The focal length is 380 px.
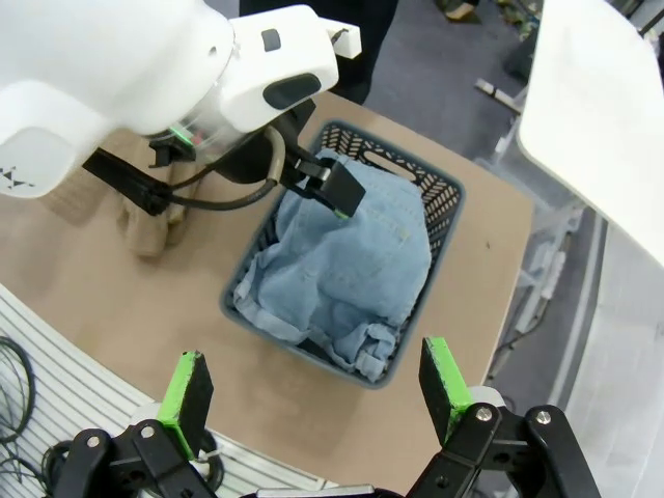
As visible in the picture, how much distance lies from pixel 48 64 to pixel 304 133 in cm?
53.7

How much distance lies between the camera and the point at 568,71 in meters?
0.811

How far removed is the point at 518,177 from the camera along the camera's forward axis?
169.4 cm

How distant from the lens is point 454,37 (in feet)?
6.378

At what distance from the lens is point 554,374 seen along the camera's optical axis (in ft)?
5.027

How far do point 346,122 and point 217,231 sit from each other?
9.97 inches

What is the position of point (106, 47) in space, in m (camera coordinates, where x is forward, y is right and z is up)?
(0.122, -0.097, 0.091)

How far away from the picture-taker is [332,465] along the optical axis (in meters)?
0.505

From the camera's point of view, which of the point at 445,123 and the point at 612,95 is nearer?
the point at 612,95

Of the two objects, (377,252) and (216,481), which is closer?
(377,252)

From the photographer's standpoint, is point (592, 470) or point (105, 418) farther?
point (592, 470)

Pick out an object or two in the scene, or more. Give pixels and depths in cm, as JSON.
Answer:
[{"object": "shorts", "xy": [343, 259], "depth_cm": 42.2}]

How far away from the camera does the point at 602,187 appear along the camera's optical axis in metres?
0.722

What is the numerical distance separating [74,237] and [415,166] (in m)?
0.556

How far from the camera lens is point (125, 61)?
0.439ft

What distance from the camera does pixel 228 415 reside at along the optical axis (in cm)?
50.4

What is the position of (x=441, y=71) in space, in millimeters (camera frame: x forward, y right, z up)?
(1847, 604, 1042)

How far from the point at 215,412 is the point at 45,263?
0.385 meters
